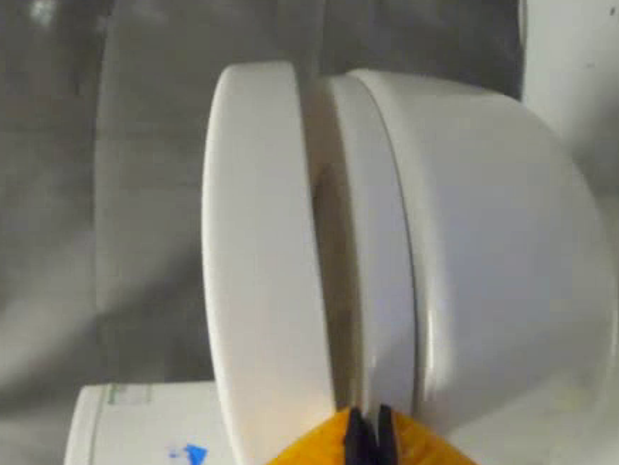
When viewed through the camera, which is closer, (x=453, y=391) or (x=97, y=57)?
(x=453, y=391)

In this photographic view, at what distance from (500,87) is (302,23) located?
325 millimetres

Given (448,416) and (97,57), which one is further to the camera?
(97,57)

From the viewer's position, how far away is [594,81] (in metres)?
0.459

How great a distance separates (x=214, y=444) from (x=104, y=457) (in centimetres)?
13.5

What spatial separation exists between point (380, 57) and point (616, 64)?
34.7 centimetres

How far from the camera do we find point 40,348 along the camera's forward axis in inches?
27.72

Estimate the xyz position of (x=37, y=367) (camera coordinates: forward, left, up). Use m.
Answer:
(0.710, 0.507, -0.274)

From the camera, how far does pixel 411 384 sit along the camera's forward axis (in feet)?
0.461

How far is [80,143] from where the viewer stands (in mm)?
639

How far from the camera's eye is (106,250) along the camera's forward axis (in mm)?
685

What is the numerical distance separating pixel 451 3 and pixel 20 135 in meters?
0.706

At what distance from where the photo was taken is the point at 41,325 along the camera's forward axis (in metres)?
0.696

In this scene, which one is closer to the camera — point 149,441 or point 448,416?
point 448,416

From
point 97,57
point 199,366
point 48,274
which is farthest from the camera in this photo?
point 199,366

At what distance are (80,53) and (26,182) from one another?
240mm

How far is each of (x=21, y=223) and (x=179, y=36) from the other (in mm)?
412

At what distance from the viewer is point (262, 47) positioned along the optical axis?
63.7 centimetres

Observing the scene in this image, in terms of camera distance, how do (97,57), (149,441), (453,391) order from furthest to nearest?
1. (97,57)
2. (149,441)
3. (453,391)

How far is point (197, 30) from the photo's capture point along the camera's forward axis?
62.0 centimetres

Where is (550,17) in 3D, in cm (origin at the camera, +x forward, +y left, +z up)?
(52.5, -32.5, 35.4)

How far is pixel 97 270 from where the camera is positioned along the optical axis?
690mm

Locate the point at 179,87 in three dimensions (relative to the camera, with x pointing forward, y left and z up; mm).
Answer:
(639, 199, 243)
